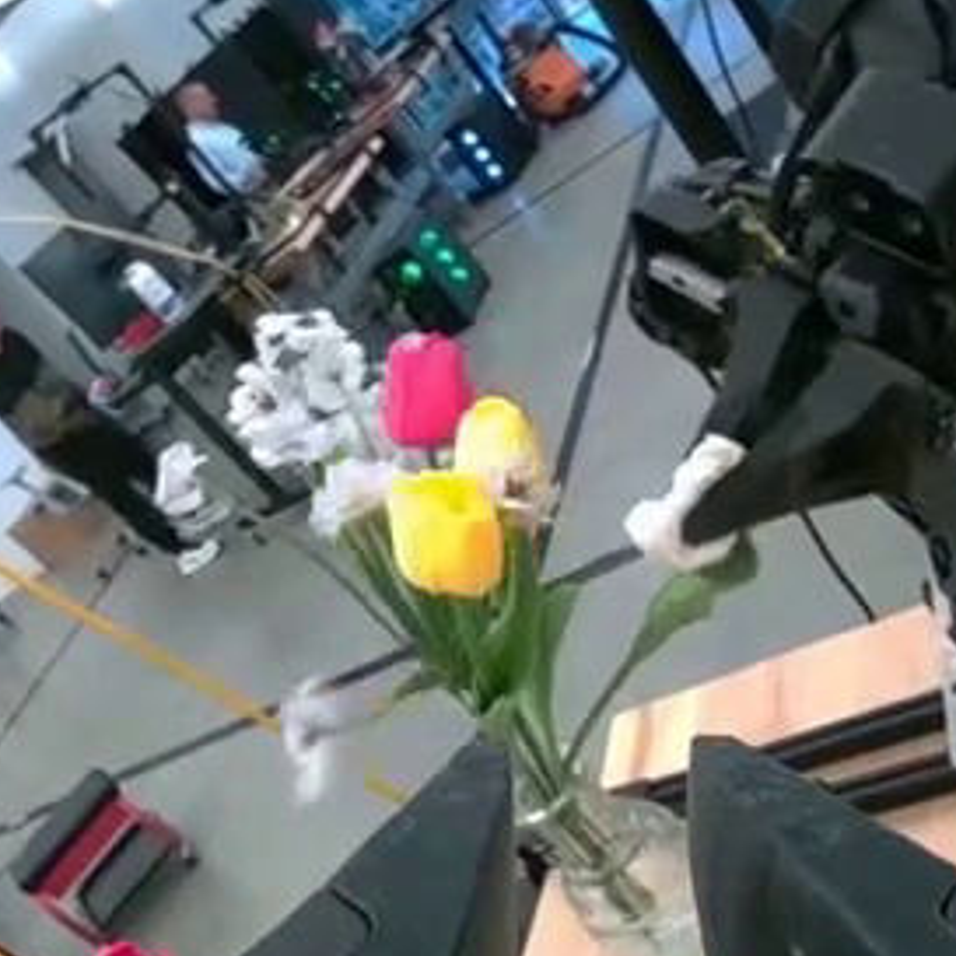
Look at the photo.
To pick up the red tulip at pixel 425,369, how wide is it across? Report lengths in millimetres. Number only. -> 31
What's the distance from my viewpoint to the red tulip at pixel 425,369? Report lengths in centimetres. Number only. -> 40.6
